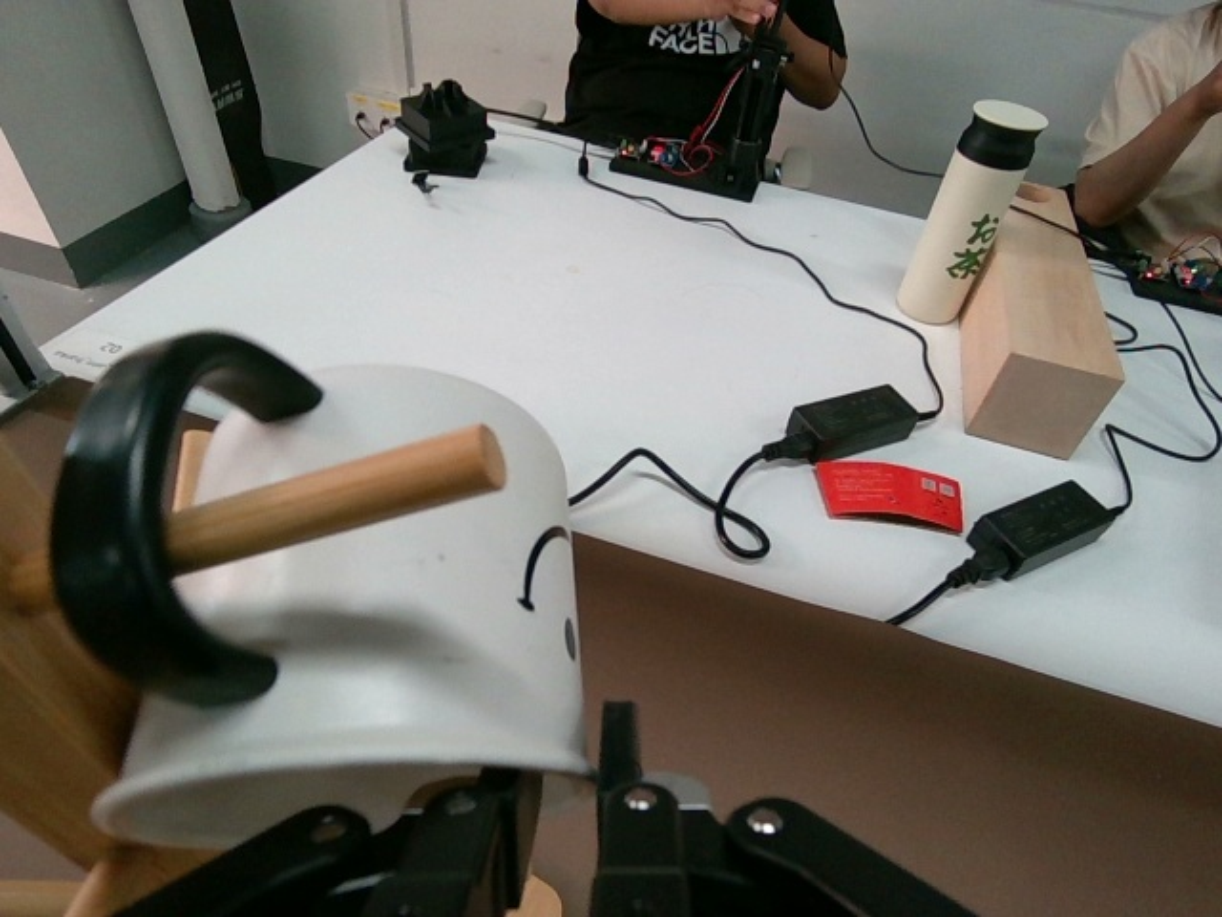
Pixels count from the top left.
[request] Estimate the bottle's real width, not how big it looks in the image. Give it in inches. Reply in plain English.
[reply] The bottle is roughly 2.6 in across.
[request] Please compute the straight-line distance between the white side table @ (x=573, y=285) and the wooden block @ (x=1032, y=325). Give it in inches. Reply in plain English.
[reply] Measured in 3D, the distance from the white side table to the wooden block is 17.0 in.
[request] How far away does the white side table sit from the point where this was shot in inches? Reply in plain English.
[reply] The camera's distance to the white side table comes out to 30.4 in.
